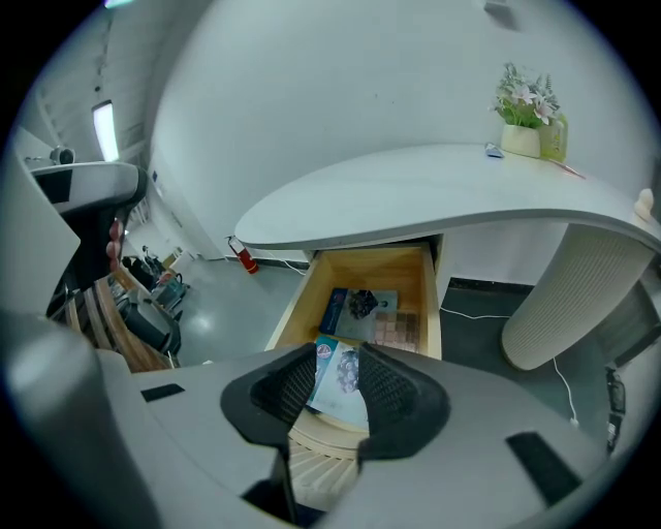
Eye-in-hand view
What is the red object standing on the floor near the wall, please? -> A fire extinguisher.
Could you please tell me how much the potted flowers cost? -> Sorry, I can't tell the price of the flowers from a photo.
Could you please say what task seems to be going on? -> The gripper seems to be putting a flat packet into the open drawer or taking it out.
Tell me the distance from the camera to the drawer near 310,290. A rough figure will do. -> 29 cm.
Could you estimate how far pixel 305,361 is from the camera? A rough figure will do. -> 9 cm.
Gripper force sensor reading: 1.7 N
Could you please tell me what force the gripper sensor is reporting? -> It reports 1.7 N.
